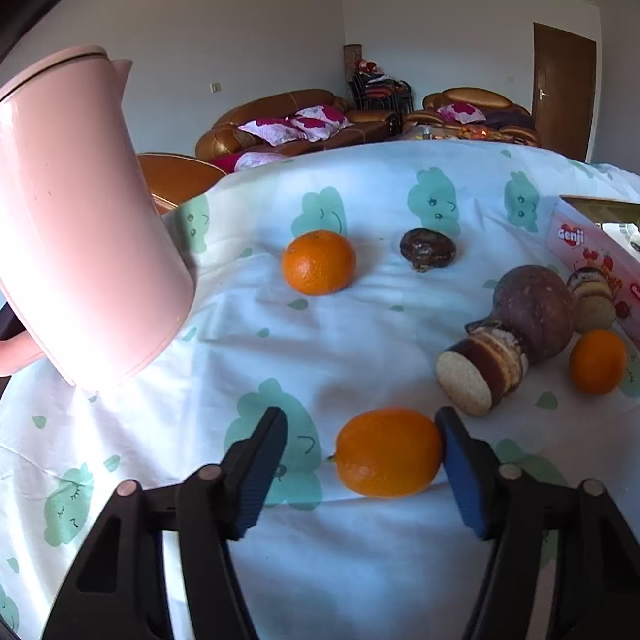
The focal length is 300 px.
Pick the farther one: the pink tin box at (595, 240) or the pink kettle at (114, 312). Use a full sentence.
Out of the pink tin box at (595, 240) and the pink kettle at (114, 312), the one further from the camera is the pink tin box.
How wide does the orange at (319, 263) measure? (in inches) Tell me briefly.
The estimated width of the orange at (319, 263) is 1.8 inches.
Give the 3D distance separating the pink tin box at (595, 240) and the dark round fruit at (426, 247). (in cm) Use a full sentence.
The straight-line distance between the pink tin box at (595, 240) and the dark round fruit at (426, 247) is 13.5 centimetres.
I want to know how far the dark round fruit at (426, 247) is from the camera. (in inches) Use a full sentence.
Measured from the camera, the dark round fruit at (426, 247) is 7.4 inches away.
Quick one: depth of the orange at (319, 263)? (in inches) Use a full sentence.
The z-distance from the camera to the orange at (319, 263) is 6.9 inches.
